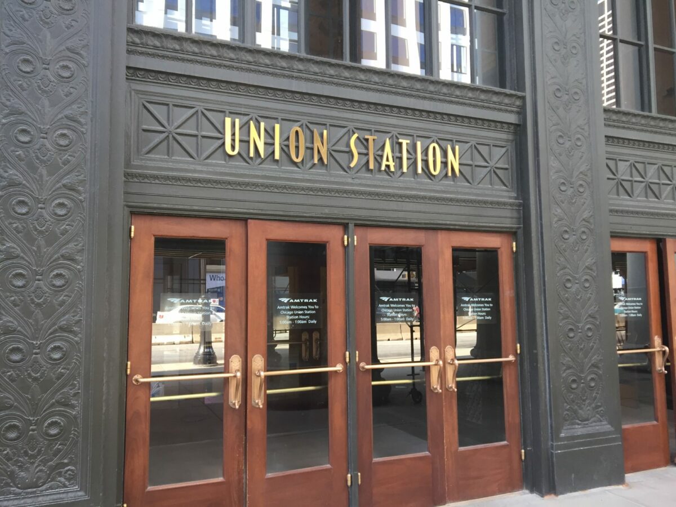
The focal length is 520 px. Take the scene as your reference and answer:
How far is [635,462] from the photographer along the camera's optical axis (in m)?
5.89

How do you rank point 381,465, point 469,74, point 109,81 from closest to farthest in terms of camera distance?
1. point 109,81
2. point 381,465
3. point 469,74

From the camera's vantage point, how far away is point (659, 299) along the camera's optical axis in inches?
246

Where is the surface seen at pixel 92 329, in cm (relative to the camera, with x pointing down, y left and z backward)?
(53, 173, -369)

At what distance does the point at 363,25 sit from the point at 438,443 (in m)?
4.18

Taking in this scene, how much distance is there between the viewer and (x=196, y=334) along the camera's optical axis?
14.1 ft

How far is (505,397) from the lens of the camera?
17.6ft

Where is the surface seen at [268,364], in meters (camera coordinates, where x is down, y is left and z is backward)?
(0.95, 0.59, -4.46)

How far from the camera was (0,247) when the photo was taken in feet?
11.5

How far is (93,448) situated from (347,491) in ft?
7.05

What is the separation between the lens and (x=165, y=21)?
4512 mm

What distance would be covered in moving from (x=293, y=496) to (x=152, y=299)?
2.02 metres

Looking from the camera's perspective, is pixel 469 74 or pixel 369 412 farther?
pixel 469 74

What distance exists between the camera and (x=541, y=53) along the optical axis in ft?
18.5

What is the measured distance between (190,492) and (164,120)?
9.84 ft

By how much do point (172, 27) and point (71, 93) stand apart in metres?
1.20

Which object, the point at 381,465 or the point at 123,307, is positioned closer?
the point at 123,307

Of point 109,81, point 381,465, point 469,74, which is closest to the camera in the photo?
point 109,81

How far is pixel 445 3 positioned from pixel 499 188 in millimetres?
2129

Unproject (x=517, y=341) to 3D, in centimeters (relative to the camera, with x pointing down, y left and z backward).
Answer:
(92, -188, -547)

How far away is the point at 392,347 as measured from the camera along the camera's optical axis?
494cm

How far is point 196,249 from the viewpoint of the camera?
4.37m

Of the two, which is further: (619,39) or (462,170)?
(619,39)
